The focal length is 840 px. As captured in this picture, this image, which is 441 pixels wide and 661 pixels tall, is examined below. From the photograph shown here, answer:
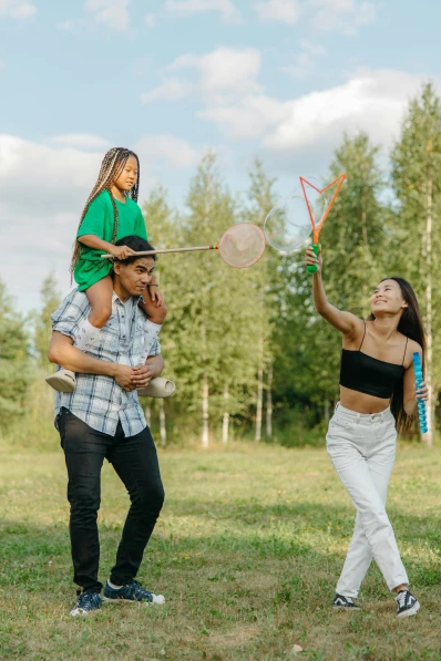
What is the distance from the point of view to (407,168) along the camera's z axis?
94.2 feet

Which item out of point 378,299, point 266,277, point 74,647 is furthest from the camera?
point 266,277

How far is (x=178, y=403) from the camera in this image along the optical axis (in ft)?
103

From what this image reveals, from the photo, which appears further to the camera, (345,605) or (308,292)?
(308,292)

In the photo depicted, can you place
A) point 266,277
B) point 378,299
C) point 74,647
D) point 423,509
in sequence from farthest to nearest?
point 266,277 > point 423,509 > point 378,299 > point 74,647

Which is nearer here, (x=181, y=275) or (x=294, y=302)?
(x=181, y=275)

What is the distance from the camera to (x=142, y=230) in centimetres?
664

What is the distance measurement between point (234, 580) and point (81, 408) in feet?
7.26

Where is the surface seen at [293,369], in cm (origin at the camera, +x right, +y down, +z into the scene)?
(297, 159, 3434)

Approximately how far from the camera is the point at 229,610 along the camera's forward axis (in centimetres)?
621

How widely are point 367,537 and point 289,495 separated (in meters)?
7.85

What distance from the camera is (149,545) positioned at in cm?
897

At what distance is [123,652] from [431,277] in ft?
79.4

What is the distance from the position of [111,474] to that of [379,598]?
12.9 metres

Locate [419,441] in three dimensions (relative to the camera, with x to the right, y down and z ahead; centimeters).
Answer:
(696, 387, 2944)

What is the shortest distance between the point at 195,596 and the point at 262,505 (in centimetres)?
570

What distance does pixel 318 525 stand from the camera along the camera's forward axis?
1016 centimetres

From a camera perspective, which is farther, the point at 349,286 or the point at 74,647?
the point at 349,286

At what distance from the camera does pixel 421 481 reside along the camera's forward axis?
49.8 ft

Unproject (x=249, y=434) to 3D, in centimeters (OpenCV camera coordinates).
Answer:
(124, 439, 3539)

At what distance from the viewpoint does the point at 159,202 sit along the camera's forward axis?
31383mm

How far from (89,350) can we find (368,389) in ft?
6.86

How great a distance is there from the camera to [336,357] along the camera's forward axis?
30.5 meters
